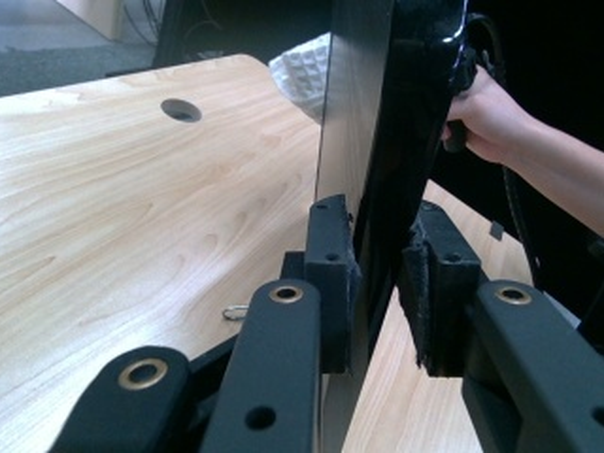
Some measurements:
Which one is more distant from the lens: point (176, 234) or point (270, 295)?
Point (176, 234)
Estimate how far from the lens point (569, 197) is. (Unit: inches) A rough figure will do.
16 in
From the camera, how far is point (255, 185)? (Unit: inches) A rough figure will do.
19 in
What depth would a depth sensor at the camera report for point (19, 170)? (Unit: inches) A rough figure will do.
14 in
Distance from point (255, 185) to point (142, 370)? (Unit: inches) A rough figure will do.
16 in
